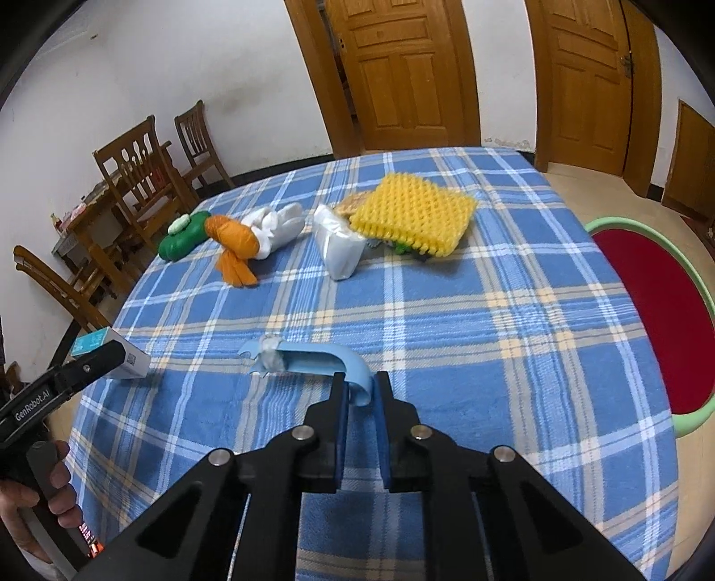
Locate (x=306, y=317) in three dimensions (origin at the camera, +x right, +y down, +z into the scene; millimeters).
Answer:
(-37, 4, 191)

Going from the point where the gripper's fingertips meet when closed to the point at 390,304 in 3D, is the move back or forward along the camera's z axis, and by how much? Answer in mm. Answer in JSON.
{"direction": "forward", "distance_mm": 51}

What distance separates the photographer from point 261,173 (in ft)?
6.430

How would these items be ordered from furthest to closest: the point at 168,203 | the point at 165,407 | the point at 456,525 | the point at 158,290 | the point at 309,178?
the point at 168,203
the point at 309,178
the point at 158,290
the point at 165,407
the point at 456,525

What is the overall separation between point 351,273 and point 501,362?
124mm

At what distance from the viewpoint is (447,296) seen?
0.173 m

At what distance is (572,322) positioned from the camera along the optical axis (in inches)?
5.27

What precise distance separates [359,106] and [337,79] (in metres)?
0.303

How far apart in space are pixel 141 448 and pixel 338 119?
1.952m

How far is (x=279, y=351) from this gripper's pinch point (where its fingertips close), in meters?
0.045

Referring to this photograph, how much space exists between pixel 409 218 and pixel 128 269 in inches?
71.58

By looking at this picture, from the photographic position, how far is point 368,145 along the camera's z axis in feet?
6.111

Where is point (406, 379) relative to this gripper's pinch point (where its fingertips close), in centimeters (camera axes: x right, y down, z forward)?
(2.5, 0.1, 1.5)

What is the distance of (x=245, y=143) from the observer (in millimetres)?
1740

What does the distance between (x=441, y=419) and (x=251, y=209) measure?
35.0cm

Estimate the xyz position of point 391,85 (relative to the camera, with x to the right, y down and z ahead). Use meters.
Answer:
(0.223, -1.537, 1.396)

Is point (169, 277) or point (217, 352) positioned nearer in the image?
point (217, 352)

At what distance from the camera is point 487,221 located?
212 mm

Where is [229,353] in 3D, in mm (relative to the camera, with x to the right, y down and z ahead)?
(-95, 31, 187)

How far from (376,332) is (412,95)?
76.38 inches

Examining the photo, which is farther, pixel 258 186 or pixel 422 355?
pixel 258 186

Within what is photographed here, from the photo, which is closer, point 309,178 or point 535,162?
point 309,178

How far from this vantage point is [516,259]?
17.7 cm

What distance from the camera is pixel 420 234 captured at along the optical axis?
172 millimetres

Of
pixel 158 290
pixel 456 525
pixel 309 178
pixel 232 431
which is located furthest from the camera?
pixel 309 178

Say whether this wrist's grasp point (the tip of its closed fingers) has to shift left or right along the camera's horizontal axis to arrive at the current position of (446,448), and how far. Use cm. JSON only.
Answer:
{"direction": "right", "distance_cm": 2.4}

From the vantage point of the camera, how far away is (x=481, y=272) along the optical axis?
178 millimetres
